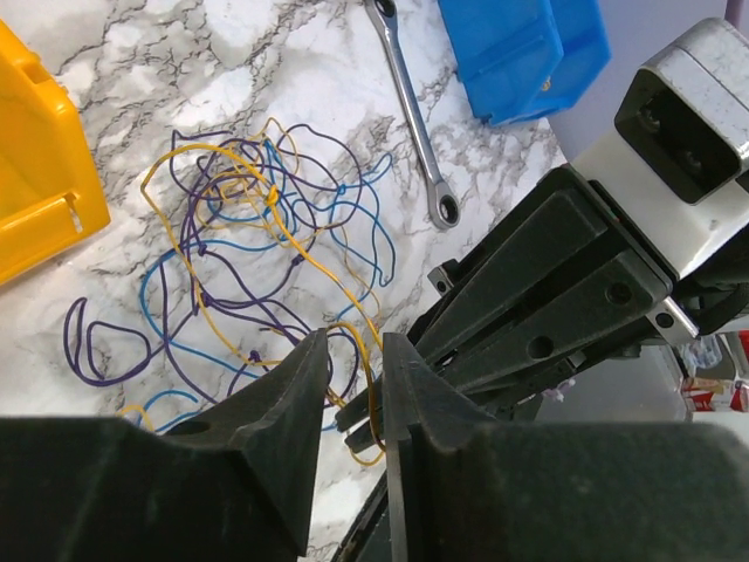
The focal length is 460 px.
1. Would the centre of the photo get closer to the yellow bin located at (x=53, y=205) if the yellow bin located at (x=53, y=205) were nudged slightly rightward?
Yes.
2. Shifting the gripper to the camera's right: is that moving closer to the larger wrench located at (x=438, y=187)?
Yes.
